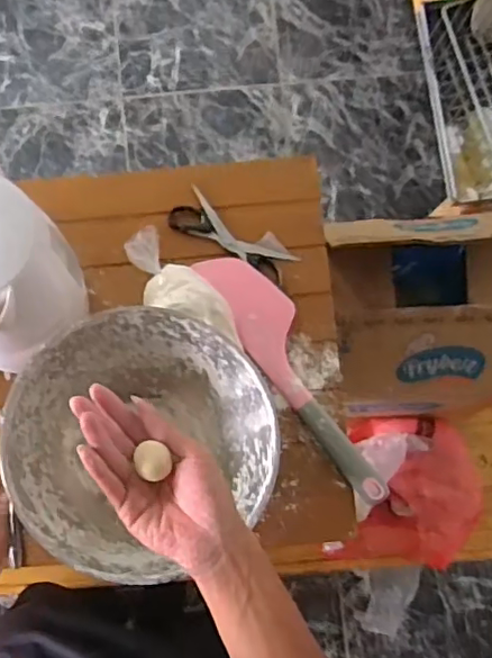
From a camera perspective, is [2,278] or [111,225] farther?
[111,225]

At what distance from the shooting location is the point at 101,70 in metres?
1.641

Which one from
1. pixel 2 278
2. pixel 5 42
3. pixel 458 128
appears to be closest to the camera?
pixel 2 278

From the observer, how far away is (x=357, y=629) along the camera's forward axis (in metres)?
1.375

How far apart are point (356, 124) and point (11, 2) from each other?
0.893 metres

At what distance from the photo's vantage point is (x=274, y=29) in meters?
1.730

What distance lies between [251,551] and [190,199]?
17.34 inches

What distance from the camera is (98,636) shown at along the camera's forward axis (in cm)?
72.4

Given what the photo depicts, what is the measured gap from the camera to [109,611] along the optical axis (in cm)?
111.2

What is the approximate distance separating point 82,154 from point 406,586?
4.108ft

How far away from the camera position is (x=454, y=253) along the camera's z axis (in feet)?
3.241

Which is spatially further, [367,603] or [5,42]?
[5,42]

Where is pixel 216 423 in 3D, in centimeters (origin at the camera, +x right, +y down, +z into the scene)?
(-3.5, 10.5, 68.0)

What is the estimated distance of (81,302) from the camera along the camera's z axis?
0.680m

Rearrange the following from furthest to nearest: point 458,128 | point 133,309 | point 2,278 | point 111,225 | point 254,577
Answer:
point 458,128 > point 111,225 > point 133,309 > point 2,278 > point 254,577

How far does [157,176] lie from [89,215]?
93mm

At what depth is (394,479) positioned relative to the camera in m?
1.098

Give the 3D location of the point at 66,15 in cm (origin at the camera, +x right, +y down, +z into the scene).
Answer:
(-45.8, -75.1, 167.4)

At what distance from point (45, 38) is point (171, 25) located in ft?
1.016

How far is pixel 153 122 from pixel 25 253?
1.187 metres

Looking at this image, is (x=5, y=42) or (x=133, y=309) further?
(x=5, y=42)

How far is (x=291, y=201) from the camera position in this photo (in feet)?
2.570

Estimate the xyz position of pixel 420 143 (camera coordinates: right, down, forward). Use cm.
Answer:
(38.9, -41.3, 171.1)
